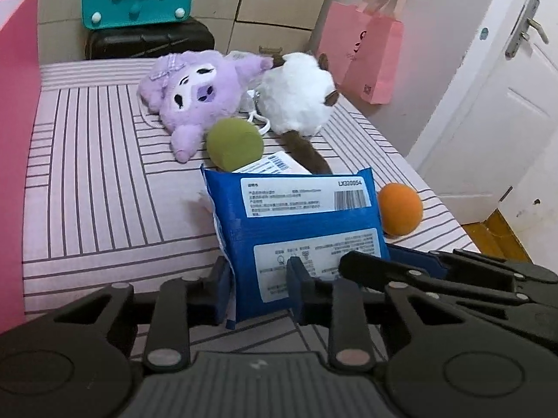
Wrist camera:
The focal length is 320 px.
The horizontal direction the blue pack must move in the image to reach the striped cloth at (102, 182) is left.
The horizontal direction the white plush at (296, 98) must move in the image to reach the striped cloth at (102, 182) is left.
Moving the blue pack over to the purple plush at (193, 96) requires a horizontal shift in the frame to the left.
If the orange ball at (400, 209) were picked up and set down at the green ball at (235, 143), it would have traveled across the image to the left.
the on-screen vertical direction for getting the orange ball at (400, 209) to the green ball at (235, 143) is up
The vertical direction in the picture that takes the blue pack to the purple plush at (193, 96) is up.
